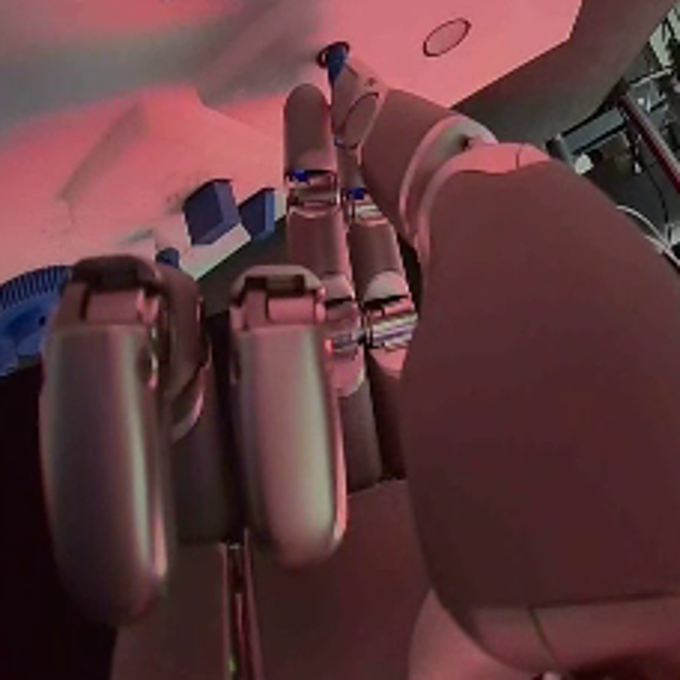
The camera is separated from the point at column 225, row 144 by 0.150 m.
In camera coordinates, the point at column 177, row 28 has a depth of 0.092 m.
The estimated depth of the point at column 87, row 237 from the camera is 0.171 m.
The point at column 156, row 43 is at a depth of 0.093 m.
